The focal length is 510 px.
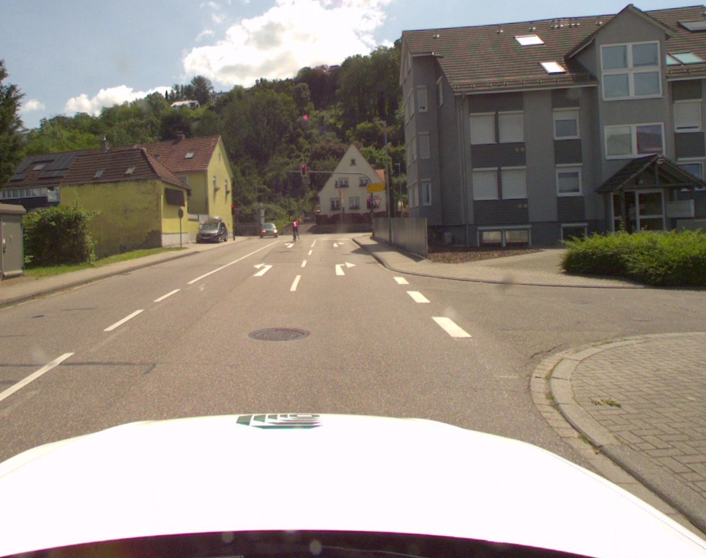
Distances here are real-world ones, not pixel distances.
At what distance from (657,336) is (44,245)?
1854 centimetres

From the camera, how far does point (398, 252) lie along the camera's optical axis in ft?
73.2

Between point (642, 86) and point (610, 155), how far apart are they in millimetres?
3235

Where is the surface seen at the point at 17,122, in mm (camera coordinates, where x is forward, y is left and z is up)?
(12004, 8939, 4054)

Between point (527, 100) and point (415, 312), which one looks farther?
point (527, 100)

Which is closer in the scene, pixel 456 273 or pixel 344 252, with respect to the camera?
pixel 456 273

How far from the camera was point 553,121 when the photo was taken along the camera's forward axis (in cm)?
2502

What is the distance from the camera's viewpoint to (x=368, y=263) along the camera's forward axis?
61.9 feet

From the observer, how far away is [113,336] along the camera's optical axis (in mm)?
6976

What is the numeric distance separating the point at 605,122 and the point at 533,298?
693 inches

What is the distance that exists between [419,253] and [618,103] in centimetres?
1224

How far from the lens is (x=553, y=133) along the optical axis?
2505 cm

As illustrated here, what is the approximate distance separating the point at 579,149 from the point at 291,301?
20100 millimetres

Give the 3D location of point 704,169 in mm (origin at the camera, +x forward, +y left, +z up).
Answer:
(25530, -15540, 5029)

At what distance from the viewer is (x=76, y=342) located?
665cm

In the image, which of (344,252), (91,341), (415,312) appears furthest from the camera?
(344,252)

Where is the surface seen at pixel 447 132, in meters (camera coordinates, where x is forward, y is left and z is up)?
(26.99, -4.72, 7.55)

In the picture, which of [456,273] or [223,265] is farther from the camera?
[223,265]

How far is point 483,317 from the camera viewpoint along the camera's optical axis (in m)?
8.50

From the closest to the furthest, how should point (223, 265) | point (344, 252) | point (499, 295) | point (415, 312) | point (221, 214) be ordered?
1. point (415, 312)
2. point (499, 295)
3. point (223, 265)
4. point (344, 252)
5. point (221, 214)

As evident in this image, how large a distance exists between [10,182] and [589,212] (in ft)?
78.3

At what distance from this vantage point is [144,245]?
32.4 metres

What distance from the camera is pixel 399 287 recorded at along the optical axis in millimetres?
12030
